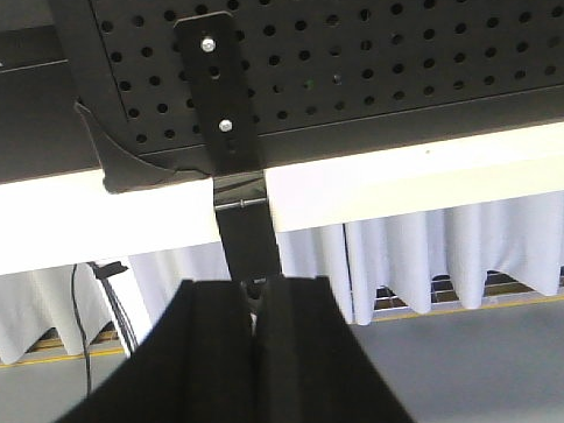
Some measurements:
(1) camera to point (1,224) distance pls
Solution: 0.338 m
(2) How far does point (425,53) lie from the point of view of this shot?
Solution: 0.305 m
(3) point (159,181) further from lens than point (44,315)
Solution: no
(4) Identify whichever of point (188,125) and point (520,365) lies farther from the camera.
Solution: point (520,365)
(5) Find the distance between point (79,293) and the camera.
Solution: 1.330 m
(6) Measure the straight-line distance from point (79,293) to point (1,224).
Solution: 1.053 m
